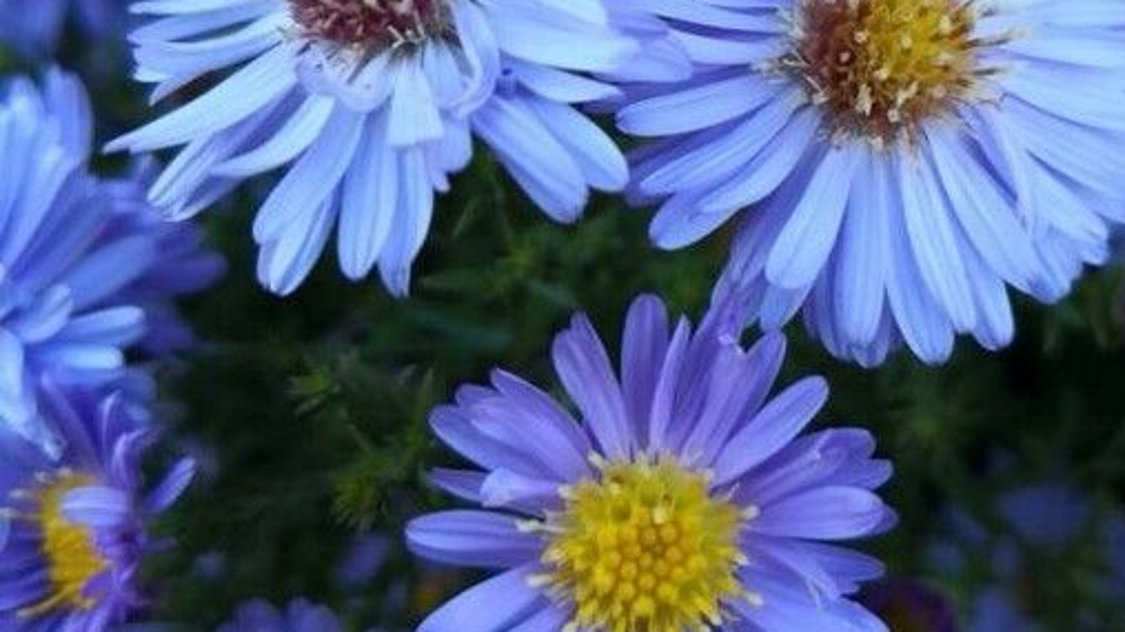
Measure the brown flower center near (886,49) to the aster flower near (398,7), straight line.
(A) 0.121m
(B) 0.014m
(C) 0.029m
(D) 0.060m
(C)

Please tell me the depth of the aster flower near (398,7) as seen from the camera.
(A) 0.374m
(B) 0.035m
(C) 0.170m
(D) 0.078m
(C)

